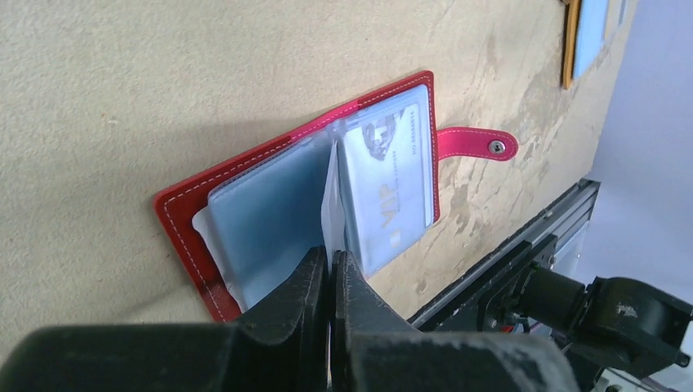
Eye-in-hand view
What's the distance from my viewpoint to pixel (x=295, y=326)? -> 7.0 centimetres.
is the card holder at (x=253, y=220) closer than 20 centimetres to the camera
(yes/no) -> Yes.
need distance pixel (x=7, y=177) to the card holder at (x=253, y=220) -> 7.3 centimetres.
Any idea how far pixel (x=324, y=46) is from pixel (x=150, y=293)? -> 12.2 centimetres.
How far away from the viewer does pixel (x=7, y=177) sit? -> 9.5 centimetres.
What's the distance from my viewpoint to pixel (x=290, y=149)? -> 14.8 centimetres.
